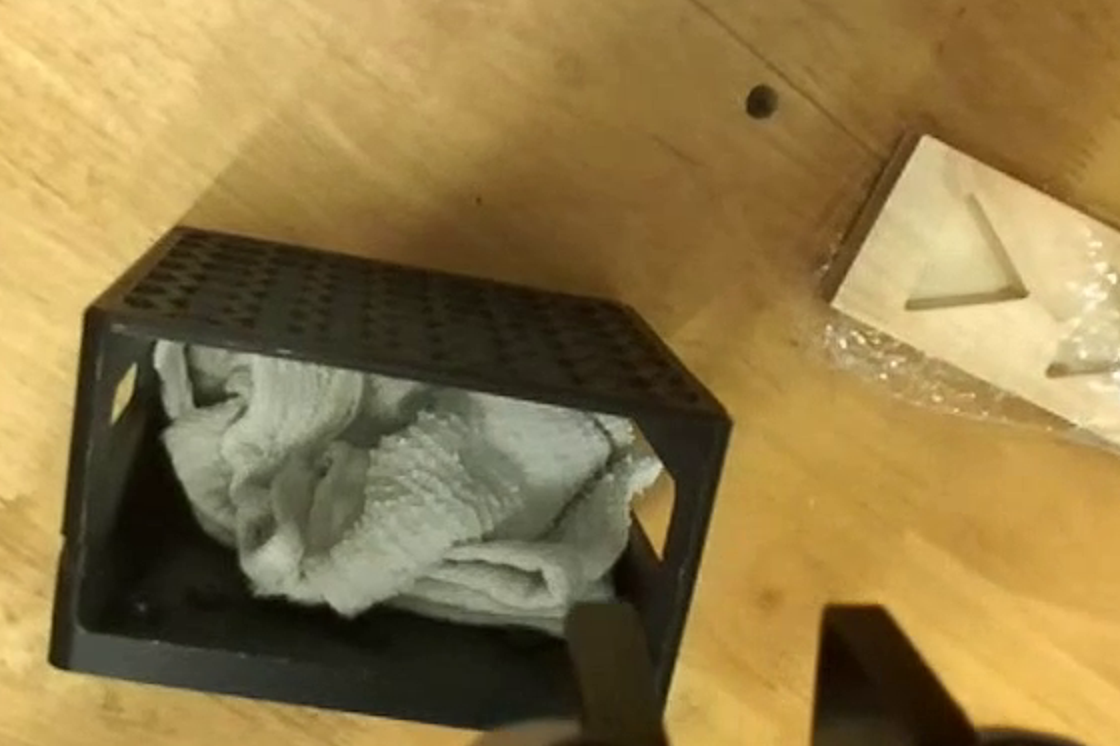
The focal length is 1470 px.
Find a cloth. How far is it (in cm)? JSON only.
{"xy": [405, 495], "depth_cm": 32.5}
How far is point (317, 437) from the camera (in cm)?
33.7
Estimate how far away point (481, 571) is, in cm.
33.5
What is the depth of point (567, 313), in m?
0.376
